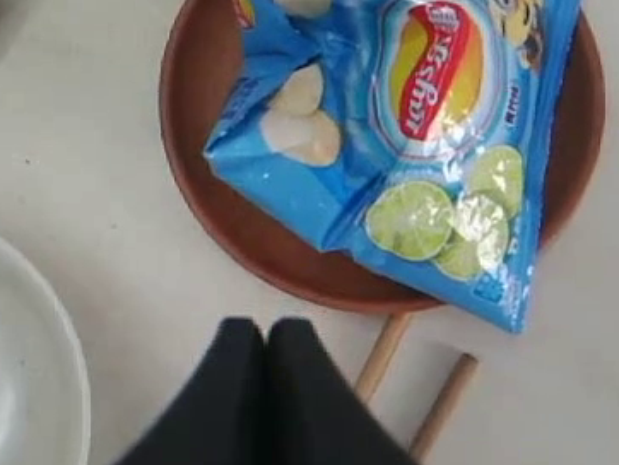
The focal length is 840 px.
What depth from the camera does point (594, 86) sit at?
0.288 meters

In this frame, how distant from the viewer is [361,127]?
9.88 inches

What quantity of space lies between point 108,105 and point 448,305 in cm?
14.1

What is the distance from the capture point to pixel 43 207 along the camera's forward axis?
299mm

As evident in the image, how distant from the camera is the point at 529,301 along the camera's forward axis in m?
0.298

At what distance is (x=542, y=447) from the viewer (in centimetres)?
29.4

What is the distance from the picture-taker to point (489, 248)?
25.7cm

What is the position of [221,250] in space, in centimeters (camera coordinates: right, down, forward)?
(-3.1, 0.6, 29.9)

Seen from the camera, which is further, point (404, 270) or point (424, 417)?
point (424, 417)

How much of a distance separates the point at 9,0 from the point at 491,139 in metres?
0.185

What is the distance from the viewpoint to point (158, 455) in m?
0.081

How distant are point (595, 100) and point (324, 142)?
0.103 m

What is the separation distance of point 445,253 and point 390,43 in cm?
6.4

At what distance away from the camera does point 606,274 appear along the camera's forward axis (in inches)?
11.81

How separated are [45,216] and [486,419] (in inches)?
6.63

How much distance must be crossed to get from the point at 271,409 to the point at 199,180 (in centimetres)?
19.5

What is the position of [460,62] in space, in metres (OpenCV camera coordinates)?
(0.043, -0.048, 0.240)

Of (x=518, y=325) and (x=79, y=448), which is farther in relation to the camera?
(x=518, y=325)

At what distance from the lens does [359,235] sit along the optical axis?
25.0cm

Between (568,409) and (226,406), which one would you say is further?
(568,409)

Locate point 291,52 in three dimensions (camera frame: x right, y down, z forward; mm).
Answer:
(-6, -59, 275)

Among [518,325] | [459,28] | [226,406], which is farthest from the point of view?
[518,325]

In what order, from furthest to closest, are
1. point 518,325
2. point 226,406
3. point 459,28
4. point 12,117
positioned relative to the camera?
point 12,117, point 518,325, point 459,28, point 226,406
